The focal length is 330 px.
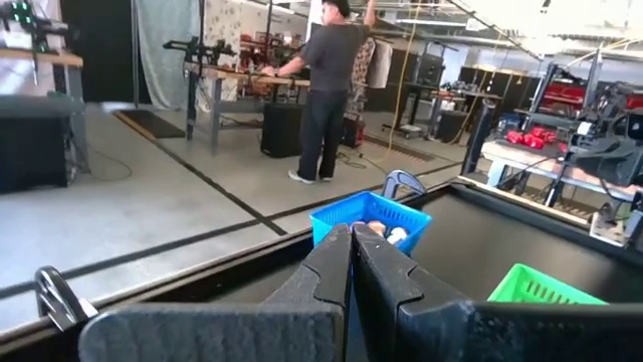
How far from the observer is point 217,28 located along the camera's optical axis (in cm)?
406.3

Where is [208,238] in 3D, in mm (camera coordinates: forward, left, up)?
(1904, 676, -322)

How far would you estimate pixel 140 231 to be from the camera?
185.3 cm

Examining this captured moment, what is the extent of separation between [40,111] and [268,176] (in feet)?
5.538

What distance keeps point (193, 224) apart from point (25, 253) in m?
0.784

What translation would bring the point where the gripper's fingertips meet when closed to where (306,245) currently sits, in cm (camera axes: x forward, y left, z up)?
(30.9, 3.2, -6.0)

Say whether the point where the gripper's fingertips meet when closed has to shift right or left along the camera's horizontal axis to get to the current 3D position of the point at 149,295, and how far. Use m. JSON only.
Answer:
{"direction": "left", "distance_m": 0.169}

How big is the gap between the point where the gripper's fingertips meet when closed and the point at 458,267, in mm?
394

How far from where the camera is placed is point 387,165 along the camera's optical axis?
3.775m

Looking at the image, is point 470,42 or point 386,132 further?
point 386,132

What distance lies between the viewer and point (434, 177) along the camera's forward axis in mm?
3594

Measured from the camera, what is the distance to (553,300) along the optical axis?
348 millimetres

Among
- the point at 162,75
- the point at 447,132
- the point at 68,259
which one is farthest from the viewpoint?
the point at 447,132

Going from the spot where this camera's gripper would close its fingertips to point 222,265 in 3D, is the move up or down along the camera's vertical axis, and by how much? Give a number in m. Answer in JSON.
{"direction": "down", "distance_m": 0.068}

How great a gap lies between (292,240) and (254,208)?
2.019 metres

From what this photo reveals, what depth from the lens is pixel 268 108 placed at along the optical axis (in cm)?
361.9

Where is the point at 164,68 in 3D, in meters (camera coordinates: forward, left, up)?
(4.159, 2.054, 1.480)

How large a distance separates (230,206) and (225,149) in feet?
4.701

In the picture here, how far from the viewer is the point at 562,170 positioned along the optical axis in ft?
4.834

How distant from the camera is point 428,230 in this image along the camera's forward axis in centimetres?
54.5

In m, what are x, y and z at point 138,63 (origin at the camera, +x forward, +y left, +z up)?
(4.006, 2.307, 1.490)

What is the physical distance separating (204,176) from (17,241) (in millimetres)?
1332

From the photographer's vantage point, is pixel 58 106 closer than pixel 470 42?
Yes

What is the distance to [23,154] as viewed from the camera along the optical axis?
2.081m

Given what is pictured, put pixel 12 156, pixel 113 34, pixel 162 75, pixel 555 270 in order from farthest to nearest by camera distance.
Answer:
pixel 162 75
pixel 113 34
pixel 12 156
pixel 555 270

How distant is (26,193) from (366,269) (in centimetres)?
273.3

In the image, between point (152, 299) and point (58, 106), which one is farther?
point (58, 106)
